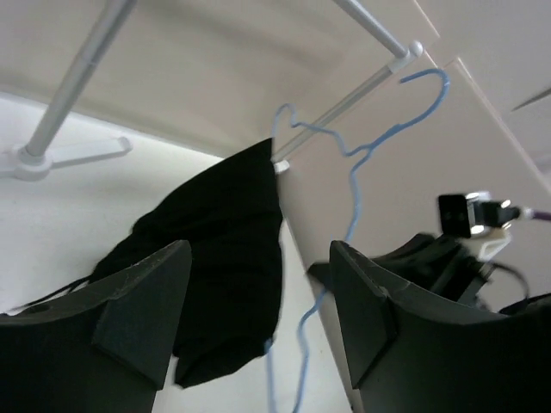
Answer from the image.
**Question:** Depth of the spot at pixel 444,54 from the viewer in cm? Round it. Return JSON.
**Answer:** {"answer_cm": 77}

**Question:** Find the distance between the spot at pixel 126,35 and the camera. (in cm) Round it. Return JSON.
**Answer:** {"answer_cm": 55}

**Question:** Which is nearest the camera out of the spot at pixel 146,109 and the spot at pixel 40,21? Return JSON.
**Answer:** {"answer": "spot at pixel 40,21"}

